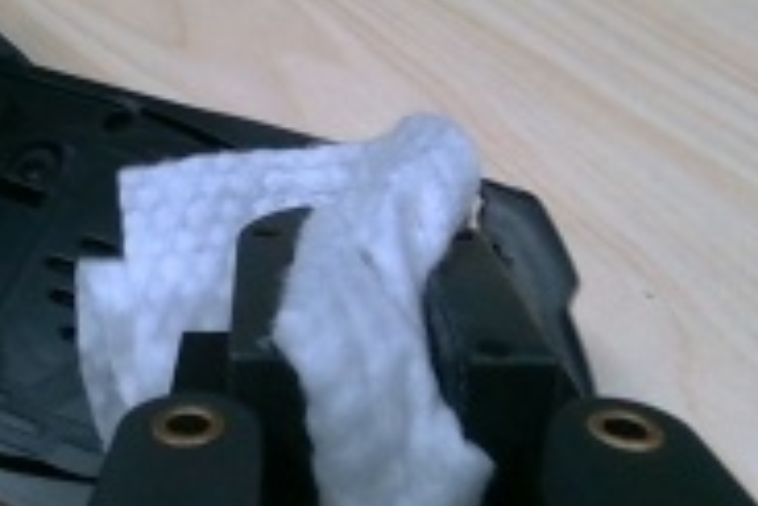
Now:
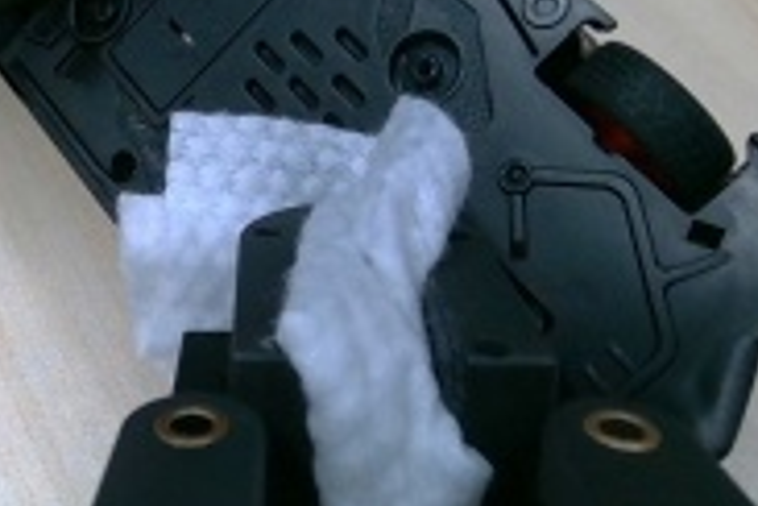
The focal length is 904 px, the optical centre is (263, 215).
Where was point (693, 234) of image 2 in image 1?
hidden
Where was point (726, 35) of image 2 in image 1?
hidden
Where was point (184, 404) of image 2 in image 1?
on the gripper
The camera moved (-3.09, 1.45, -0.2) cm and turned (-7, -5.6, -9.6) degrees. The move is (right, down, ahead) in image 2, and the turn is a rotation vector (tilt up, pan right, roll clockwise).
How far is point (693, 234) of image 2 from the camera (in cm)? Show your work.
Same point in image 1: hidden, so can't triangulate
Depth ≈ 9.2 cm
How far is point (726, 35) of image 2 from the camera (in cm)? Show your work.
Same point in image 1: hidden, so can't triangulate
Depth ≈ 17.4 cm
